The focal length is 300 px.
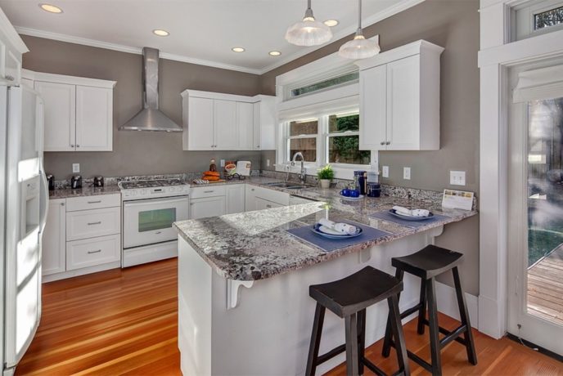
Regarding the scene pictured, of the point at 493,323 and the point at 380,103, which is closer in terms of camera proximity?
the point at 493,323

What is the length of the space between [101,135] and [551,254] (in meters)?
4.43

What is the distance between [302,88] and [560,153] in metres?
3.05

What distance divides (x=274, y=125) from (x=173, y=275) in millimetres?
2649

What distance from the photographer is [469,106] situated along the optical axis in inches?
93.0

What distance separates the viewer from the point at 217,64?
4660mm

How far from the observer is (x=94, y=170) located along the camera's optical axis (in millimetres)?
3875

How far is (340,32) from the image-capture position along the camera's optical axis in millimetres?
3363

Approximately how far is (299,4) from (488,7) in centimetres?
151

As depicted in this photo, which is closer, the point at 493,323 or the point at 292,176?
the point at 493,323

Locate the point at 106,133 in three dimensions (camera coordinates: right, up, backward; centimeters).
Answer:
(-211, 66, -365)

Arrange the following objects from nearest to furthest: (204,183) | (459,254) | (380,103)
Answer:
(459,254)
(380,103)
(204,183)

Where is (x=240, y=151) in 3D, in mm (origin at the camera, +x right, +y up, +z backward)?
(-687, 605, -5027)

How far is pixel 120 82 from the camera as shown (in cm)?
396

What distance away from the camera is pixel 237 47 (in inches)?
156

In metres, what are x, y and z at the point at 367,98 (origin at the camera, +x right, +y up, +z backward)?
(0.80, 0.84, -2.83)

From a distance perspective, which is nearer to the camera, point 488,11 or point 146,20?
point 488,11

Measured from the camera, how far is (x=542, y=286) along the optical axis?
6.98 feet

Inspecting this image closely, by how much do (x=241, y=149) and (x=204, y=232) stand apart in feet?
10.6

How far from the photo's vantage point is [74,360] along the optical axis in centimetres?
199

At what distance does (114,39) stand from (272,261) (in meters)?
3.79

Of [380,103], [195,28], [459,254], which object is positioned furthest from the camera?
[195,28]

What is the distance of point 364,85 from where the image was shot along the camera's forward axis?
2.85 metres
